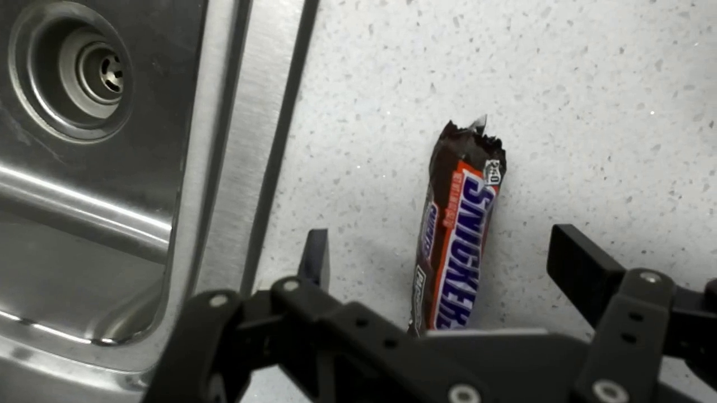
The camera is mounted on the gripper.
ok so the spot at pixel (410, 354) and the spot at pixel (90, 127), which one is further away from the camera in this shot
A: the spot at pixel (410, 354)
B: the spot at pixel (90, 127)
B

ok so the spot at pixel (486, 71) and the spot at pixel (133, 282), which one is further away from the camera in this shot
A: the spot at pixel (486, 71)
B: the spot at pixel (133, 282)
B

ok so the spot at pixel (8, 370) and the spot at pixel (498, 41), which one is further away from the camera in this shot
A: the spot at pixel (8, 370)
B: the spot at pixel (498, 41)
A

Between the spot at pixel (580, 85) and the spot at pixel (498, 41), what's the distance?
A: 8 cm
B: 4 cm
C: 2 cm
B

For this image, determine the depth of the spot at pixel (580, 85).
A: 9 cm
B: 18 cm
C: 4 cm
B

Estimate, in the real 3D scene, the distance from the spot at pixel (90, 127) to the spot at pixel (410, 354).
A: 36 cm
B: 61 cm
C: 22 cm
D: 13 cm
A

